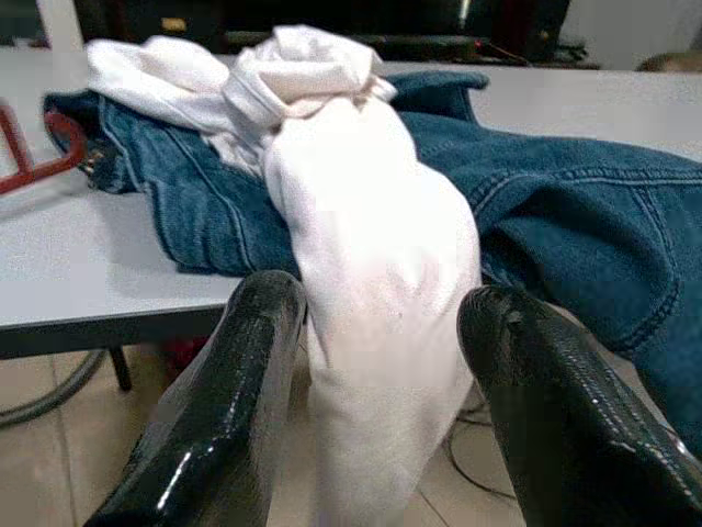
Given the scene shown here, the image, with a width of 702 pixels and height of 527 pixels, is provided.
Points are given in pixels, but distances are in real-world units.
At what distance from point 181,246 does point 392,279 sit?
0.303 ft

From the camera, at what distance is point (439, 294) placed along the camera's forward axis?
6.25 inches

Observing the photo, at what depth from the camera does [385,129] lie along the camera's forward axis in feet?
0.793

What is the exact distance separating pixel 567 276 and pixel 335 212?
0.101 metres

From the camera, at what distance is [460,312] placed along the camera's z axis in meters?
0.104

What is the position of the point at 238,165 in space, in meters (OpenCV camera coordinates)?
(-0.059, -0.049, 0.231)

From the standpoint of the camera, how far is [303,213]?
169 mm

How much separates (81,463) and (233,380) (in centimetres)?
96.2

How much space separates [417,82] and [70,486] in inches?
34.97

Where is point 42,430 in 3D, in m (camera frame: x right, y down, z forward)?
(-0.601, 0.332, 0.863)

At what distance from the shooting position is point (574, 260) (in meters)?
0.185

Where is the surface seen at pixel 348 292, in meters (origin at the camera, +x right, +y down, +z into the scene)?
(-0.001, 0.011, 0.152)

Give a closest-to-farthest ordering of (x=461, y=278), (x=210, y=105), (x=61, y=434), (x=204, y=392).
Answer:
(x=204, y=392) → (x=461, y=278) → (x=210, y=105) → (x=61, y=434)

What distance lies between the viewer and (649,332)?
0.184 m

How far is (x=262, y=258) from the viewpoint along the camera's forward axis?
18.4 centimetres

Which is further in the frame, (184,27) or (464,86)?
(184,27)

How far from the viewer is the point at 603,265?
0.184m

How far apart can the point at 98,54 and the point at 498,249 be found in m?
0.269

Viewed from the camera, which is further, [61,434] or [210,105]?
[61,434]

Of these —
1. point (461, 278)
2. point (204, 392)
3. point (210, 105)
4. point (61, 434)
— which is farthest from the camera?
point (61, 434)

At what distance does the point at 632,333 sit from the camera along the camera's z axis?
185 millimetres

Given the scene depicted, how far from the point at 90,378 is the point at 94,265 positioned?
36.42 inches

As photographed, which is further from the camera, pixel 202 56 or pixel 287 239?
pixel 202 56
